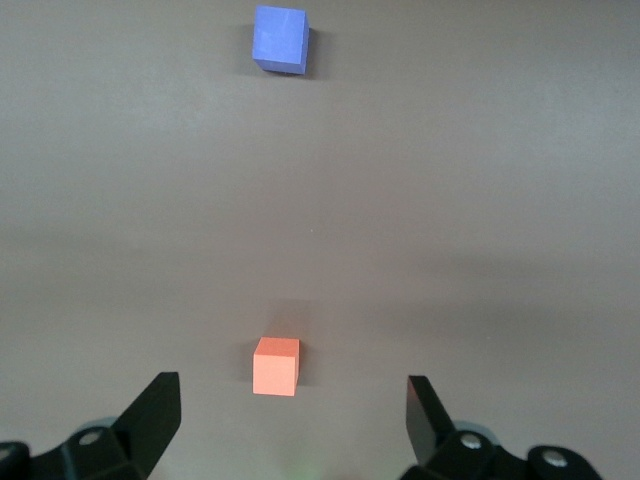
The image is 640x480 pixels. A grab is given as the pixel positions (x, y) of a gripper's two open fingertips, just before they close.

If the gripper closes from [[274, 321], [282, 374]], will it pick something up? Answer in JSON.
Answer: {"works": false, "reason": "finger_hits_object"}

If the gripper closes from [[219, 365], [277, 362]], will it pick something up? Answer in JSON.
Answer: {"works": false, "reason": "finger_hits_object"}

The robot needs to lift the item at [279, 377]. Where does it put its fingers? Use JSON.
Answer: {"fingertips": [[250, 363], [304, 367]]}

